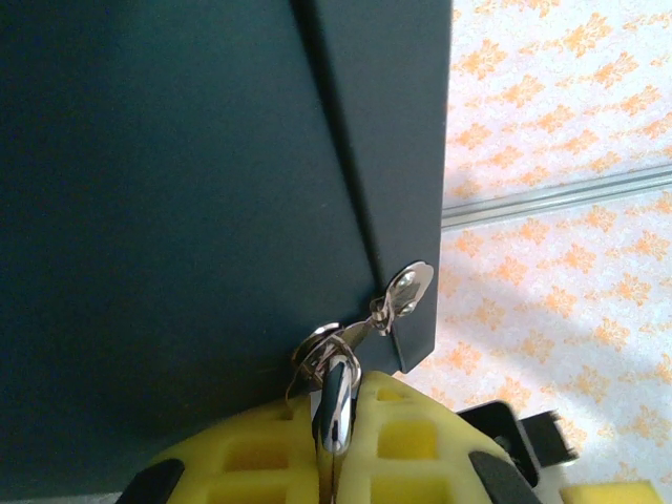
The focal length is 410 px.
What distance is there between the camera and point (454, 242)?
810mm

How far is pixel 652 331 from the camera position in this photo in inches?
26.56

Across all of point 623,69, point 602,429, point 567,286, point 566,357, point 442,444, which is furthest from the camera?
point 567,286

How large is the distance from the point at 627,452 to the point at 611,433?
0.029m

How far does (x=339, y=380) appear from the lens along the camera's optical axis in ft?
0.251

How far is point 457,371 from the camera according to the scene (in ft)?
2.330

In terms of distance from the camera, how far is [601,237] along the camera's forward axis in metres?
0.756

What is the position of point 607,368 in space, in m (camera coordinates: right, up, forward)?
(0.450, -0.187, 0.666)

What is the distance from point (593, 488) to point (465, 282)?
0.686 meters

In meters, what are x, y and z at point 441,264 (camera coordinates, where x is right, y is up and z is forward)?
(0.213, -0.021, 0.796)

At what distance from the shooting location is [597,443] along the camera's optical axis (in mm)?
626

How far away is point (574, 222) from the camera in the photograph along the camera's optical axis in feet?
2.551

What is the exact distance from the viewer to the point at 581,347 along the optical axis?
687 mm

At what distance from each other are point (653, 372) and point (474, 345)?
0.273 meters

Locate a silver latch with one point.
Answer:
[403, 295]

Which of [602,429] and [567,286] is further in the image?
[567,286]

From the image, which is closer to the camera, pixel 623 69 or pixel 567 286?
pixel 623 69
